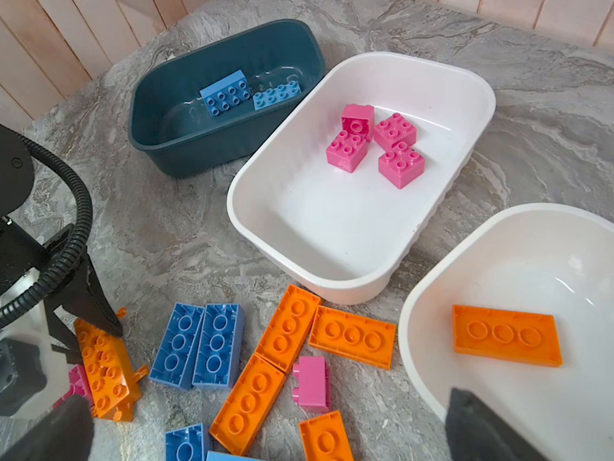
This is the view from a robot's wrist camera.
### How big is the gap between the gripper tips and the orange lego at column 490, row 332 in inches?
9.4

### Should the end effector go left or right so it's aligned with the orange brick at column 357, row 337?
right

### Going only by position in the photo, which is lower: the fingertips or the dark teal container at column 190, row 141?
The fingertips.

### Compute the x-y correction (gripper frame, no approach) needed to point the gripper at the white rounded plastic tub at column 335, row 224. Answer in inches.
2.9 to the right, 3.6 down

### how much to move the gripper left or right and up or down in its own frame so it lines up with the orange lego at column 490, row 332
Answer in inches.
6.5 to the right, 4.3 down

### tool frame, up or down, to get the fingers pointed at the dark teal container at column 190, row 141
down

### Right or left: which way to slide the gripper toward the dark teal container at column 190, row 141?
left

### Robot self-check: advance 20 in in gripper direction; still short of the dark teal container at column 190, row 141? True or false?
False.

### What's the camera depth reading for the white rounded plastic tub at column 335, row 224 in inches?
14.3

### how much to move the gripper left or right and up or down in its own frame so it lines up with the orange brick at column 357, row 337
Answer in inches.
3.0 to the right, 5.2 down

